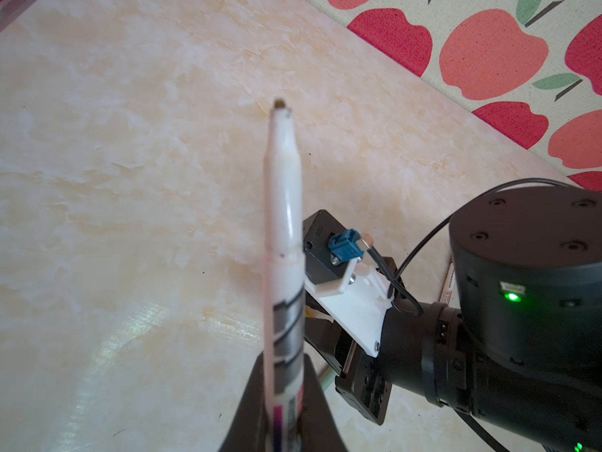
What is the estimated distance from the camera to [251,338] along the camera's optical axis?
0.247 meters

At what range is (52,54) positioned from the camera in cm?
23.8

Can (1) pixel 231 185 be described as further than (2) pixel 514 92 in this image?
No

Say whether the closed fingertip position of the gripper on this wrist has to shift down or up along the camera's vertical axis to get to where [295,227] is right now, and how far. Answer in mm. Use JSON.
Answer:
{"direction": "up", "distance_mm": 49}

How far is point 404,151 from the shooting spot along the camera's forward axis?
1.417 feet

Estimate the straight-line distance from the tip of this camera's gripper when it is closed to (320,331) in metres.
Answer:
0.109

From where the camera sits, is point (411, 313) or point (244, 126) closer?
point (411, 313)

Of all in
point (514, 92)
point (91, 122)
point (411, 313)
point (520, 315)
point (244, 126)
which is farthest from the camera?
point (514, 92)

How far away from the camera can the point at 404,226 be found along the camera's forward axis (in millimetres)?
381

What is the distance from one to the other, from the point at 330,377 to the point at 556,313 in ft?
0.703

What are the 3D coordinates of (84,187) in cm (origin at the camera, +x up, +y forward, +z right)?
(3.4, 21.9, -20.2)

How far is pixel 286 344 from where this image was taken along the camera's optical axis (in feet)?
0.199

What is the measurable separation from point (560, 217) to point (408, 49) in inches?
20.94

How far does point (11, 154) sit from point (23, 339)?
14.8 centimetres

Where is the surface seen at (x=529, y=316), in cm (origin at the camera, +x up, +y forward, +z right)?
(-3.3, 10.7, 8.8)

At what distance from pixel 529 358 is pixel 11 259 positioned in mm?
335

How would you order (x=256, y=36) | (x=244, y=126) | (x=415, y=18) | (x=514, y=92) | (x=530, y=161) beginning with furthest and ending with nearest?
(x=530, y=161) > (x=514, y=92) > (x=415, y=18) > (x=256, y=36) > (x=244, y=126)

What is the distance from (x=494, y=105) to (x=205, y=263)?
68.1 centimetres

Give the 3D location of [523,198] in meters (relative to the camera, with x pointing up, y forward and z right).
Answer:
(0.012, 0.129, 0.105)

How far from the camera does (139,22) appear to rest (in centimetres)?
29.0

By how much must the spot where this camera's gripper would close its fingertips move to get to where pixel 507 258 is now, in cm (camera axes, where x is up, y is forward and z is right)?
(3.7, 1.1, 8.9)

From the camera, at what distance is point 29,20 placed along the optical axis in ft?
0.777

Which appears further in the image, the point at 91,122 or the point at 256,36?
the point at 256,36

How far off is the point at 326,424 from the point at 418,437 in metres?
0.313

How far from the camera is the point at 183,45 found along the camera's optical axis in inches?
12.13

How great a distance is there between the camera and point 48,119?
0.724 feet

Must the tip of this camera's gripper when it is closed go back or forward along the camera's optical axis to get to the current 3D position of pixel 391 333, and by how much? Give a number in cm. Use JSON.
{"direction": "forward", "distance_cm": 8.4}
